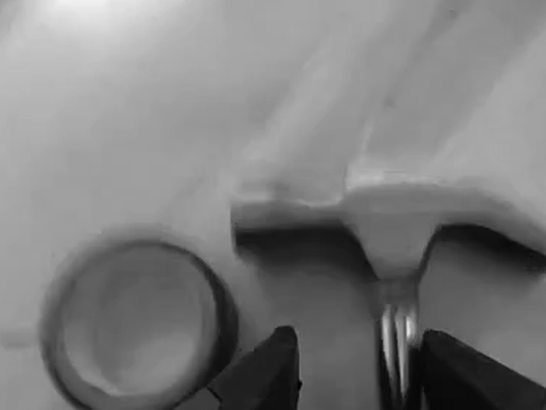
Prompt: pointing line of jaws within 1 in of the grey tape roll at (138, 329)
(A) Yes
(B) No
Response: B

